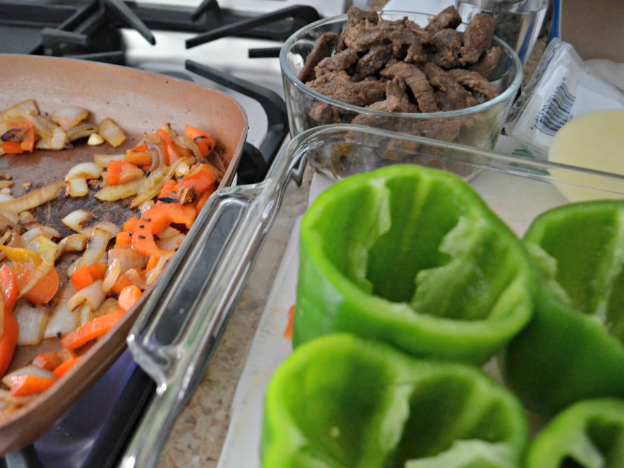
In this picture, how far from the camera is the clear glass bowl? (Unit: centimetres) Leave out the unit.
40.5
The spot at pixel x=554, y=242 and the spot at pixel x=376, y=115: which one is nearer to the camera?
spot at pixel x=554, y=242
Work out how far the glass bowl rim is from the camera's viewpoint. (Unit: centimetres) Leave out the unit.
40.1
